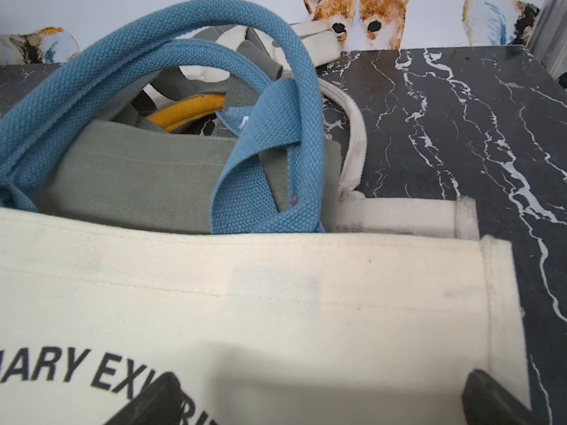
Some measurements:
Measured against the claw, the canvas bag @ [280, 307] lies left.
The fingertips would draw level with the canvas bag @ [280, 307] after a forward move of 1 inch.
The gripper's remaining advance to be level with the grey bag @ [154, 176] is 3 inches.
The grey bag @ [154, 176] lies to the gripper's left.
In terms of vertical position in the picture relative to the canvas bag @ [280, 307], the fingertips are further down.
